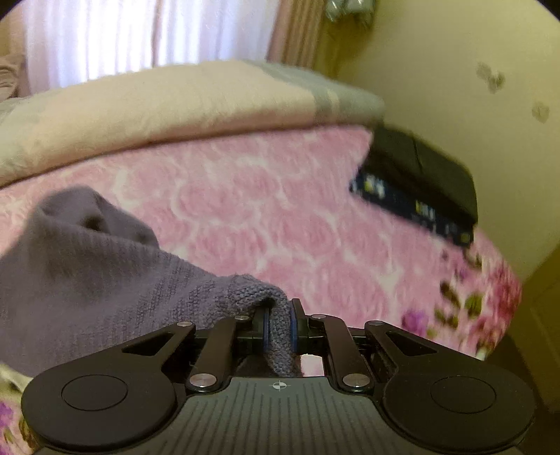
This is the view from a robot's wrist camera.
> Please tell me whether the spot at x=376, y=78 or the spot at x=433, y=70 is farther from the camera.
spot at x=376, y=78
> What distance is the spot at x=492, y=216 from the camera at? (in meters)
1.090
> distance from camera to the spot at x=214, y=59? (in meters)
1.416
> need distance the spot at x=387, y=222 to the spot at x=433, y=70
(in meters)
1.420
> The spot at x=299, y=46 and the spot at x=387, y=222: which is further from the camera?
spot at x=299, y=46
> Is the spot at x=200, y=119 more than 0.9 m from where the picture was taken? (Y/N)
N.
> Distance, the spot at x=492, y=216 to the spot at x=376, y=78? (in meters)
1.266
